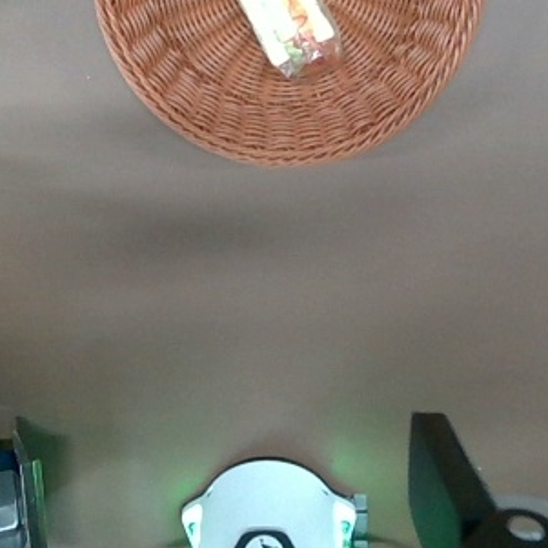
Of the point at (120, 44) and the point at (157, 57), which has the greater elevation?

point at (120, 44)

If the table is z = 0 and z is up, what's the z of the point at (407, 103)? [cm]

5.1

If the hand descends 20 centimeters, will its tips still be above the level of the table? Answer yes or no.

Yes

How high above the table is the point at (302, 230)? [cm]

0.0

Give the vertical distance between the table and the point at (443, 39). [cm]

4.6

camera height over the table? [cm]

60.0

